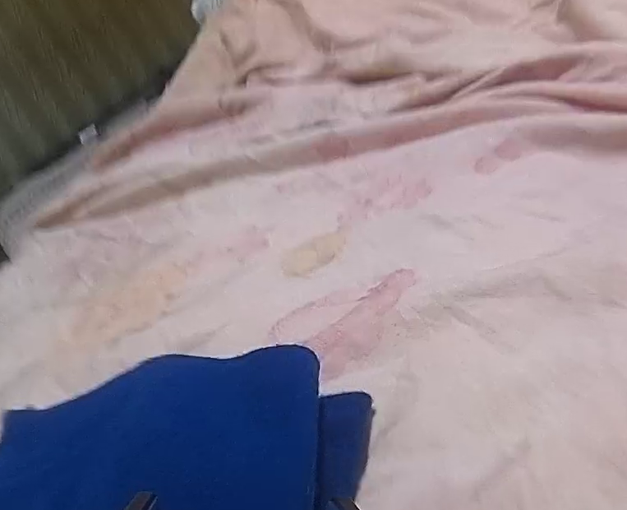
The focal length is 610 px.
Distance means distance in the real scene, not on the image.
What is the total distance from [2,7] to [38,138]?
13.85 inches

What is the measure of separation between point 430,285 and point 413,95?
17.4 cm

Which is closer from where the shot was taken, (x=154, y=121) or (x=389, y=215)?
(x=389, y=215)

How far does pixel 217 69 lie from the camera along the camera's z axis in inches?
27.08

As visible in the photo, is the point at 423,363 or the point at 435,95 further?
the point at 435,95

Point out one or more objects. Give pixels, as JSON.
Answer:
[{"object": "garment", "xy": [183, 470]}]

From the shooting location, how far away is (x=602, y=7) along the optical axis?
338 millimetres

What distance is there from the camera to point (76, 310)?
412 millimetres

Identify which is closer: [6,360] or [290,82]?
[6,360]

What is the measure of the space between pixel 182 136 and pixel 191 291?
0.261 m

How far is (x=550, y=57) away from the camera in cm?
31.8

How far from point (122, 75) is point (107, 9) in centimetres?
18.1

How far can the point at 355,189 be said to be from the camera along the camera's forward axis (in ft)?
1.120

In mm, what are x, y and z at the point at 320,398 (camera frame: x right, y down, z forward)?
(3, 49, 207)

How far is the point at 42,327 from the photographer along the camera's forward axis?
42.2cm

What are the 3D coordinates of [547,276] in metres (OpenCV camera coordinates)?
(0.086, 0.005, 0.214)

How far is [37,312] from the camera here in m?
0.465

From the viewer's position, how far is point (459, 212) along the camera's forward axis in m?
0.273
